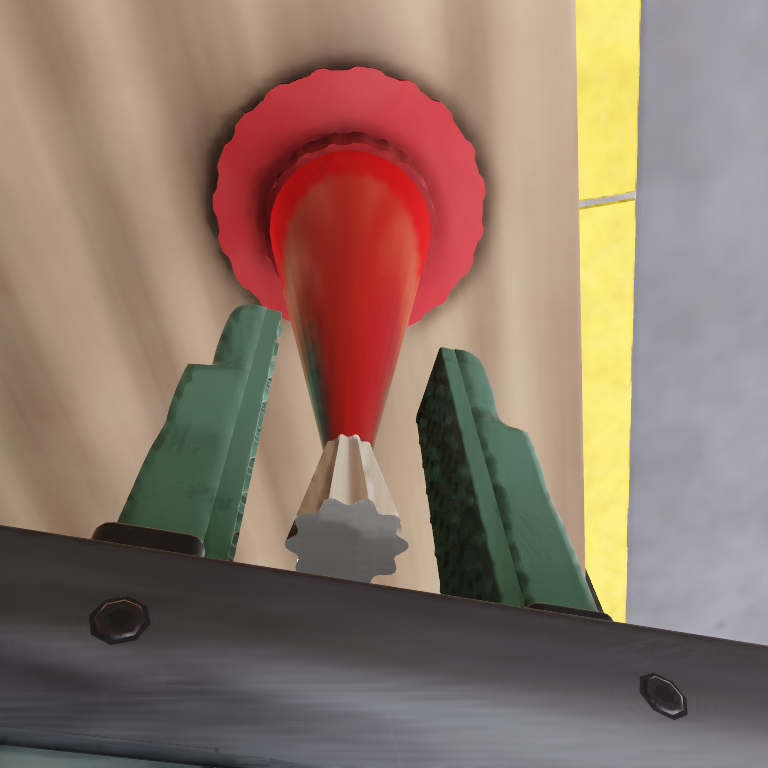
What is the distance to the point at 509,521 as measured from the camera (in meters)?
0.101

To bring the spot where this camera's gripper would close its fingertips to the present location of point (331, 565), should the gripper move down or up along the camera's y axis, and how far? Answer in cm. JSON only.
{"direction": "down", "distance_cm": 3.0}

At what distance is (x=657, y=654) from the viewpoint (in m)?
0.069

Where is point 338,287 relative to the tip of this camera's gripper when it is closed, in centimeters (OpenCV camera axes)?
(-0.3, -1.7, -0.3)

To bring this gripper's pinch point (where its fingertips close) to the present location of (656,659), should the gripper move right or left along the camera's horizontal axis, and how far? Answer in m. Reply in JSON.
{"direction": "right", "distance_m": 0.035}

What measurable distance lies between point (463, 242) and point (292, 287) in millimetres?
105

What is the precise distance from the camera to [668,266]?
1123 millimetres

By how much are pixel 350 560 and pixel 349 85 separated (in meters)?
0.178

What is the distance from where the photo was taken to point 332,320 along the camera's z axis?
0.140m

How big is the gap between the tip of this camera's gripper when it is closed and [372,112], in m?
0.116

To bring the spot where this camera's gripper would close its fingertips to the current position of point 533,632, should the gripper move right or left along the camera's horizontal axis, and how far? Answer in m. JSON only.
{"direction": "right", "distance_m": 0.022}

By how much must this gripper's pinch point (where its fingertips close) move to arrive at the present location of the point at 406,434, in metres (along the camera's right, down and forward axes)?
(0.018, 0.027, 0.155)

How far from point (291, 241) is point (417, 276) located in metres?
0.036

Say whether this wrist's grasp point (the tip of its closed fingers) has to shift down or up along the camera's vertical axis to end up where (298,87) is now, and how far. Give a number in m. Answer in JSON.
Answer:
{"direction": "up", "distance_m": 0.095}

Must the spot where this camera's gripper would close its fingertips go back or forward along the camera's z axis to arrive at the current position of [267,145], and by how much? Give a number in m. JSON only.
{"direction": "forward", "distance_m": 0.079}

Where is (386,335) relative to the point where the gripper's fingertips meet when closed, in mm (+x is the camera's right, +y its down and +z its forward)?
(8, -6, -11)

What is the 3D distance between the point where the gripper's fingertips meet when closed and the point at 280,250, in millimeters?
57

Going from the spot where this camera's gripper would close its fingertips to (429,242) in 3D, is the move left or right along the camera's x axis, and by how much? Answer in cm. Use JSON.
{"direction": "right", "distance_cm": 2.3}

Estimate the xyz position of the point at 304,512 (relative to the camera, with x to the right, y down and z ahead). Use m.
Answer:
(-0.011, 0.018, 0.092)

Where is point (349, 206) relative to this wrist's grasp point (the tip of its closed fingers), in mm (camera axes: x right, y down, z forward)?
(-2, -44, 29)
